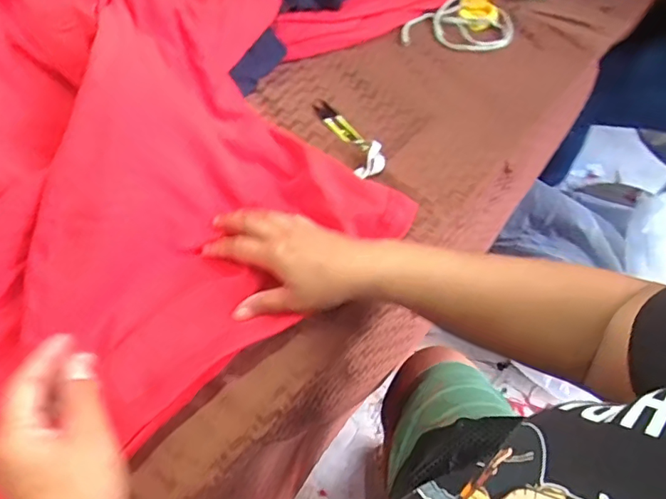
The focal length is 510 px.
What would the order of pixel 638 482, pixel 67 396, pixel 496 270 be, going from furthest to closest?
1. pixel 496 270
2. pixel 67 396
3. pixel 638 482

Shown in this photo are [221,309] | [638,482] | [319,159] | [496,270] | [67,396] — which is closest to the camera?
[638,482]

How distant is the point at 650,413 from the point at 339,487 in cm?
86.7

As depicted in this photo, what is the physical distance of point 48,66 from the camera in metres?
0.462

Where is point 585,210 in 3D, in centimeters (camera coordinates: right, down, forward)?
(52.9, -8.0, 108.1)

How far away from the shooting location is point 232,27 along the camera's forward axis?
1.776 feet

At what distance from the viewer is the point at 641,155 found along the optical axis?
156.3cm

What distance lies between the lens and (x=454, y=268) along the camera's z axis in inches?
15.13

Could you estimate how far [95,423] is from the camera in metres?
0.282

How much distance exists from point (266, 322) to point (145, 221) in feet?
0.436

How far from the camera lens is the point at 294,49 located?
0.689m

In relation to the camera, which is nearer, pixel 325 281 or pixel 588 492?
pixel 588 492

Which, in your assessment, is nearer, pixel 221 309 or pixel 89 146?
pixel 89 146

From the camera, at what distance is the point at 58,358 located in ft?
1.020

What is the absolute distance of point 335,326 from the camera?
0.439 meters

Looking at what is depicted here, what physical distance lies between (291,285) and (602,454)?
0.244 metres

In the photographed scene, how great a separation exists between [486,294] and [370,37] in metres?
0.489

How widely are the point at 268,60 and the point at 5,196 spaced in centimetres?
34.7

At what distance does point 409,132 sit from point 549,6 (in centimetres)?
40.6

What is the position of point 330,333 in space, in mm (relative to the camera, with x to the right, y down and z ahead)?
(-3, 74, 437)

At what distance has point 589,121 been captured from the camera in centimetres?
111.0

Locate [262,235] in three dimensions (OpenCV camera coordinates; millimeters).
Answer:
(-61, -12, 438)

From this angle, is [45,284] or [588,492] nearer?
[588,492]
